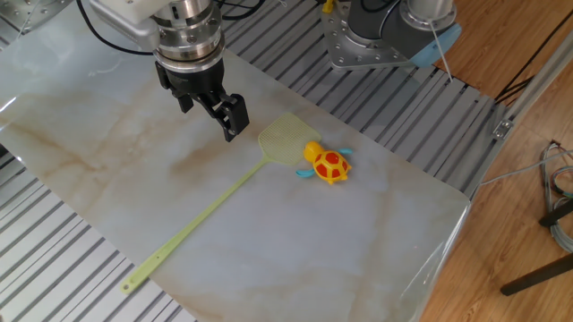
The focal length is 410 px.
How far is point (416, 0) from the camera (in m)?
0.80
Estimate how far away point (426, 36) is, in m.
0.84
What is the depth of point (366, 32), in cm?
97.8
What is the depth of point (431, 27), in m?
0.82
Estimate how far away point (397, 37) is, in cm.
89.6
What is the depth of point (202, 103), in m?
0.56
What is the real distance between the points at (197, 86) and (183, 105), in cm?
13.3
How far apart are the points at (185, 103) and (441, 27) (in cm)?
53.1
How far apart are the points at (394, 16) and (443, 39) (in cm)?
11.9
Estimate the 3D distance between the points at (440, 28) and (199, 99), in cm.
53.5
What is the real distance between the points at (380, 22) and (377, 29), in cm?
1.9
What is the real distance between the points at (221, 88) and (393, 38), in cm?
51.0
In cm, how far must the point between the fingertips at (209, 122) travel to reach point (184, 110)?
4.5
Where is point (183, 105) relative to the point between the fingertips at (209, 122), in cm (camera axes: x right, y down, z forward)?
-4.0, -2.5, -0.3
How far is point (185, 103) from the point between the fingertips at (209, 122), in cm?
4.7
